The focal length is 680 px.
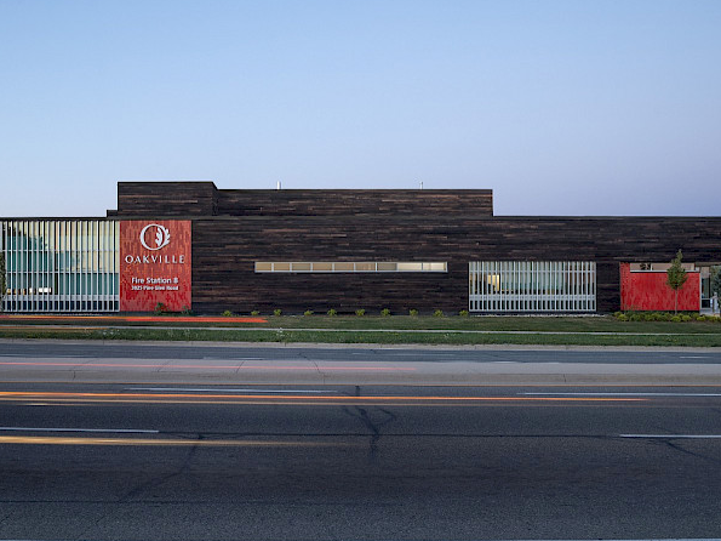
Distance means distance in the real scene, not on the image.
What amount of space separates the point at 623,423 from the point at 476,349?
42.1 ft

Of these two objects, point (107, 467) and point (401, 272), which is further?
point (401, 272)

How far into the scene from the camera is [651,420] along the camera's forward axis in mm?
10985

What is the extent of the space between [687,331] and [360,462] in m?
28.2

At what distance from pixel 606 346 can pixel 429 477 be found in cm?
1910

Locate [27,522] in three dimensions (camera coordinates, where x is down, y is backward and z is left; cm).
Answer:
(219, -573, 289)

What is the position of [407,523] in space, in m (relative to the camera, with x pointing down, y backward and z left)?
(2.21, -6.07, -0.41)

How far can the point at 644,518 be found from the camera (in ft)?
21.2

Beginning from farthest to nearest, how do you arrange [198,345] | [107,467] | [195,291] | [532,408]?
[195,291]
[198,345]
[532,408]
[107,467]

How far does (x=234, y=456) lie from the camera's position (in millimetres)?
8093

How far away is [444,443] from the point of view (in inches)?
358

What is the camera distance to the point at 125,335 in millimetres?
23613

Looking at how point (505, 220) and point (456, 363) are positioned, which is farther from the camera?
point (505, 220)

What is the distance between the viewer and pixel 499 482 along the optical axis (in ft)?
24.4

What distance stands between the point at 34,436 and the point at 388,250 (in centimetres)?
3190

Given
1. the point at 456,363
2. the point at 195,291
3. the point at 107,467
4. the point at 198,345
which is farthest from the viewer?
the point at 195,291

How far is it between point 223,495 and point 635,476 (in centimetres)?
450

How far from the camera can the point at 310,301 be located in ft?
129

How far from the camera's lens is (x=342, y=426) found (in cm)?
996

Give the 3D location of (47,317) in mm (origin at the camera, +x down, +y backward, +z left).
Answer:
(2520, -35554, 16831)

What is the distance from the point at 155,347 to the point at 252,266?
58.5 ft

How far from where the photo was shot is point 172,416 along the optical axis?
1026cm

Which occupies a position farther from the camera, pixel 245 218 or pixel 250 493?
pixel 245 218
